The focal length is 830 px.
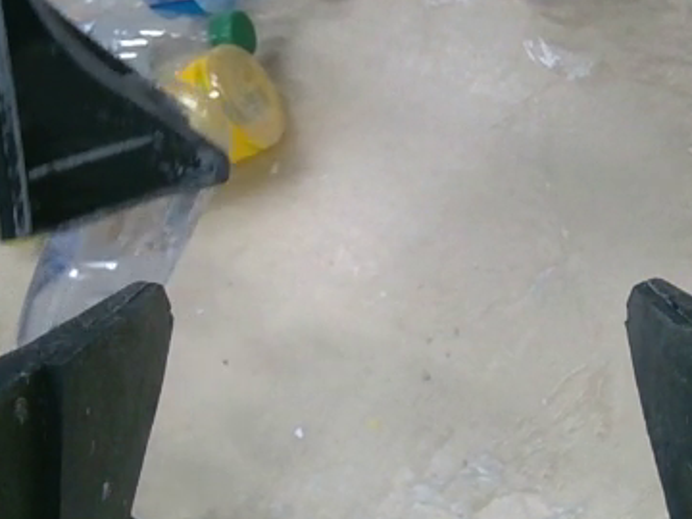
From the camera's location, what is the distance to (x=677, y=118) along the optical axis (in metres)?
0.43

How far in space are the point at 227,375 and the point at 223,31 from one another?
0.21 meters

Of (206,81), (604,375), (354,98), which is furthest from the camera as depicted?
(354,98)

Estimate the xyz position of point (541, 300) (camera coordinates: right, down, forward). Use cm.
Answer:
(10.5, 2.2, 44.2)

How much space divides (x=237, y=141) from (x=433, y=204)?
122mm

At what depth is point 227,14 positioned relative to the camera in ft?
1.73

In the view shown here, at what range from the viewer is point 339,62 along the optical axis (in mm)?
531

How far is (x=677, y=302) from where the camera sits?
125mm

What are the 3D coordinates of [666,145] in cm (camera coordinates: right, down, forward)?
(17.1, -6.1, 42.8)

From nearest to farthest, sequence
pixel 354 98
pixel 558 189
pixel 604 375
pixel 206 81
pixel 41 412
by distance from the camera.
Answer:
pixel 41 412 → pixel 604 375 → pixel 558 189 → pixel 206 81 → pixel 354 98

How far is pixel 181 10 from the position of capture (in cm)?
55.0

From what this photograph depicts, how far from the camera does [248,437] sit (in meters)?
0.50

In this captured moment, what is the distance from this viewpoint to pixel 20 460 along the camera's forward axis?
0.10 metres

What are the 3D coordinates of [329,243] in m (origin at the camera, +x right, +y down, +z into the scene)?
(-0.009, -0.010, 0.507)

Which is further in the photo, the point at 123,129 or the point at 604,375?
the point at 604,375

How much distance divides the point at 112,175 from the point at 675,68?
30.4 centimetres

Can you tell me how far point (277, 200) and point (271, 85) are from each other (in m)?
0.07

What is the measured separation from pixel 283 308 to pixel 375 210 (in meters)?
0.08

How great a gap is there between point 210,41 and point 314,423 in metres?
0.24

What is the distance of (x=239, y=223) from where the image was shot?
53.8 cm

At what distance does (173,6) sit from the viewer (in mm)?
549

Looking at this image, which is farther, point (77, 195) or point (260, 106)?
point (260, 106)

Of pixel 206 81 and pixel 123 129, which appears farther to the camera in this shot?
pixel 206 81
